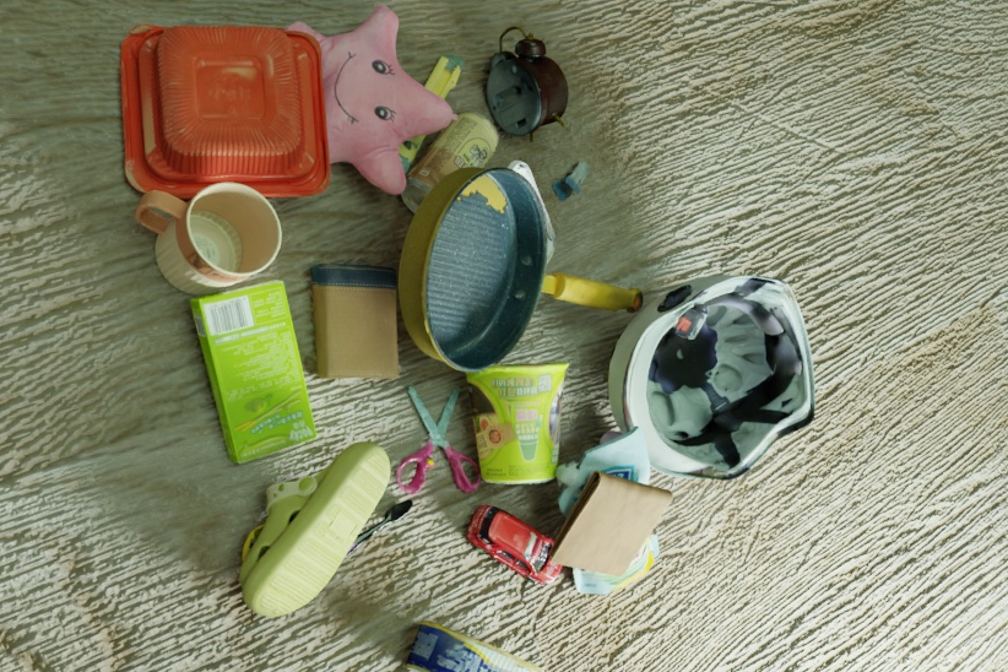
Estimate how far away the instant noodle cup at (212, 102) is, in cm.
102.8
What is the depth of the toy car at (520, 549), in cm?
120.0
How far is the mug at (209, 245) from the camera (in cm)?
100.3
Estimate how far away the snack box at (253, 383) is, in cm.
104.7
